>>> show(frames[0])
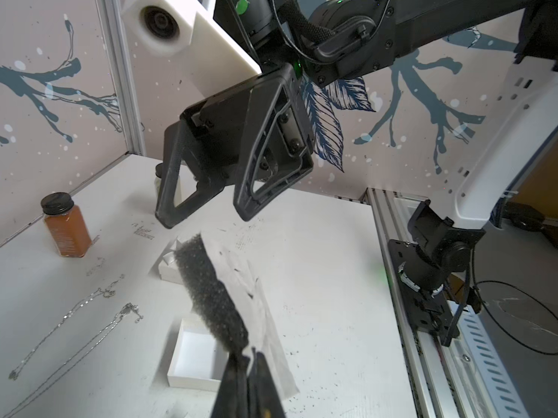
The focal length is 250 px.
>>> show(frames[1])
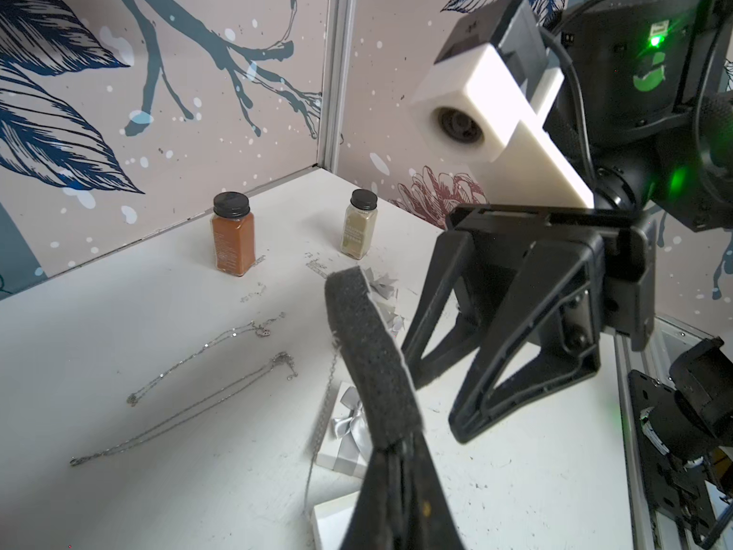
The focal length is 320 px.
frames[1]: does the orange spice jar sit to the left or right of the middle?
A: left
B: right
A
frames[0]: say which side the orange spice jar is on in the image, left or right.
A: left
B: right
A
